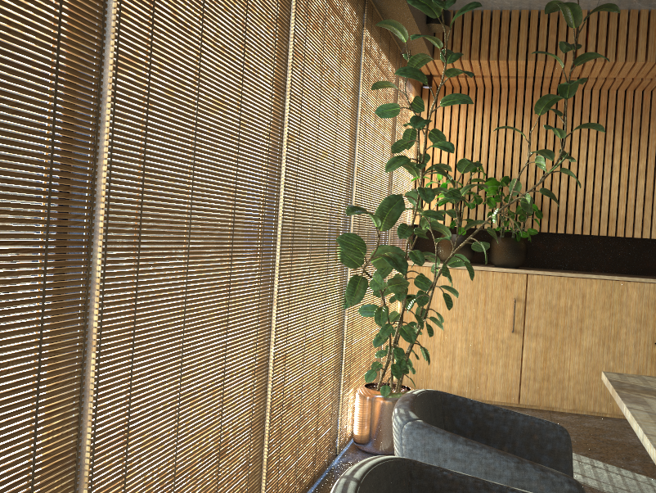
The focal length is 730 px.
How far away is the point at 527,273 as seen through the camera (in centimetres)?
664

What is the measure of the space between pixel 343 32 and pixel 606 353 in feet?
12.9

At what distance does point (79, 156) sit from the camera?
1.81m

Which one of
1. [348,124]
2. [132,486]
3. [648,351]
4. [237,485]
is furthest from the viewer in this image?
[648,351]

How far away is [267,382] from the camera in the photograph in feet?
10.8

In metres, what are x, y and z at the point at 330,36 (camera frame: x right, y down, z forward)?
(0.01, -1.14, 3.94)

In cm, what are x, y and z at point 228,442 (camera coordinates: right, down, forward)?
(-39, 77, 289)

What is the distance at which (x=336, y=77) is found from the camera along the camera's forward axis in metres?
4.13

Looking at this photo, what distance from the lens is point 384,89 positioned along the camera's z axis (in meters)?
5.52

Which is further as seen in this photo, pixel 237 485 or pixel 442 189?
pixel 442 189

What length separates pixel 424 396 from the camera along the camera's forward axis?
2677 millimetres

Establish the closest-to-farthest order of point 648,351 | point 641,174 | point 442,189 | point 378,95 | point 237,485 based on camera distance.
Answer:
point 237,485
point 378,95
point 442,189
point 648,351
point 641,174

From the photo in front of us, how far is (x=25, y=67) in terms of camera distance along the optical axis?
5.23ft

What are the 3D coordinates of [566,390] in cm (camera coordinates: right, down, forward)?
(217, 131, 652)

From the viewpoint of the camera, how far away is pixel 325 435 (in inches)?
174

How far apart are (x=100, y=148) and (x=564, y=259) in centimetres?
615

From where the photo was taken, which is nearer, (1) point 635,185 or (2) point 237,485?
(2) point 237,485

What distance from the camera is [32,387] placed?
169 cm

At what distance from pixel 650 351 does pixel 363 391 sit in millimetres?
2930

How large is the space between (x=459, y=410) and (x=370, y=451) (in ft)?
7.58

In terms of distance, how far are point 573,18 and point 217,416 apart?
336 cm

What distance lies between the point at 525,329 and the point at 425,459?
4612 mm

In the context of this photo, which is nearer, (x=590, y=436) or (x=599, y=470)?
(x=599, y=470)
